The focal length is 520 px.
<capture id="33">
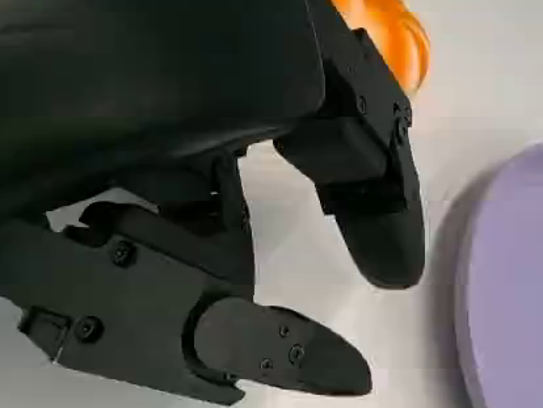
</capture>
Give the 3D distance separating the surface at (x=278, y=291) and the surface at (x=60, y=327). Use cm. 11.8 cm
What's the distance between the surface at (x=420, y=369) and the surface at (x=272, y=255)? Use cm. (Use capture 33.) 7.8 cm
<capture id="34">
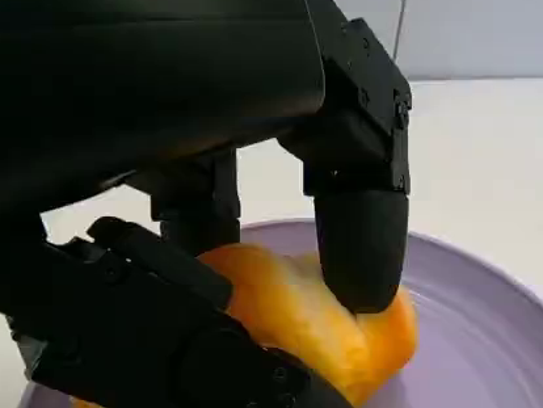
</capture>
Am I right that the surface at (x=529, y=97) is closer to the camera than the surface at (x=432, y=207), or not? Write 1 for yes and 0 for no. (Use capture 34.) 0
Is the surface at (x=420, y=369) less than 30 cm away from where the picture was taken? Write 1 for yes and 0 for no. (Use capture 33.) 1
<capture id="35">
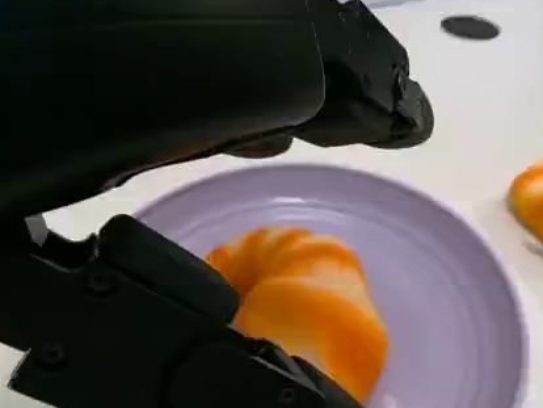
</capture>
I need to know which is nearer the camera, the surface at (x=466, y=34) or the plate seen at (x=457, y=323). The plate seen at (x=457, y=323)
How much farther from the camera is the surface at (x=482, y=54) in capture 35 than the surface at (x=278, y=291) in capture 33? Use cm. 23.7 cm
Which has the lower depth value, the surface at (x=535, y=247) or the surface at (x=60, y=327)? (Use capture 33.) The surface at (x=60, y=327)
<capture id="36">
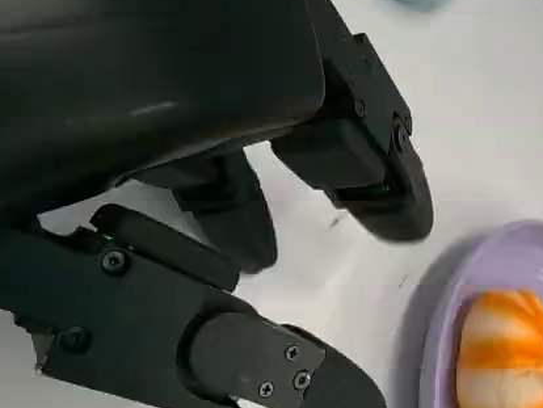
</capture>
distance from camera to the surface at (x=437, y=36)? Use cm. 30.7 cm
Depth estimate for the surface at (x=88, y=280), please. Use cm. 8.2 cm
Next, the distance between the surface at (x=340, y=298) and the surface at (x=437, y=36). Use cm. 18.1 cm
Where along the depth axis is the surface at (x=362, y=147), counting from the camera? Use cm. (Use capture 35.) 34.1 cm
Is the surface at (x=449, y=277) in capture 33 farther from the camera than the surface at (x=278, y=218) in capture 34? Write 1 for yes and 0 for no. 0
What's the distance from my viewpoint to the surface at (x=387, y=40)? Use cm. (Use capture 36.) 28.3 cm
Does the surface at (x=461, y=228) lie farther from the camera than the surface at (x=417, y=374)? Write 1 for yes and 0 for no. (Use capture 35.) 1
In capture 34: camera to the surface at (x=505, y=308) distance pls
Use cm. 20.7 cm
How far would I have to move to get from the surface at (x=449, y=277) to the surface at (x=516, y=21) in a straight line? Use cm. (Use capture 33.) 17.2 cm
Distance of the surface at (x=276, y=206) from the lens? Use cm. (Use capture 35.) 29.1 cm
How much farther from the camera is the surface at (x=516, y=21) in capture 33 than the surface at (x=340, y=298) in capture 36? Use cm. 7.9 cm
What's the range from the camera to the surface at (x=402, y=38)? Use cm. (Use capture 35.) 45.1 cm
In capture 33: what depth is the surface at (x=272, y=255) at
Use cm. 19.5 cm
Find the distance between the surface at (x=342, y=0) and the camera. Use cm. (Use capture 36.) 27.4 cm
